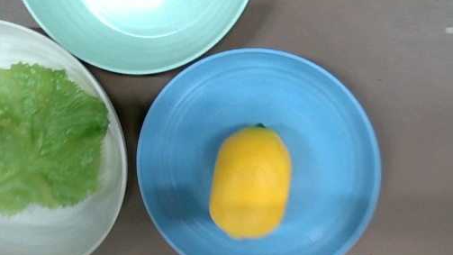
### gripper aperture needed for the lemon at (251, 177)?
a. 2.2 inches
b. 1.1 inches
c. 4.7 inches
a.

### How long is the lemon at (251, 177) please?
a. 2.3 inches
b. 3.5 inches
b.

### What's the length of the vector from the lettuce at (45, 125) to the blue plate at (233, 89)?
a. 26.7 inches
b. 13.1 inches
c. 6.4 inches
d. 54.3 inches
c.

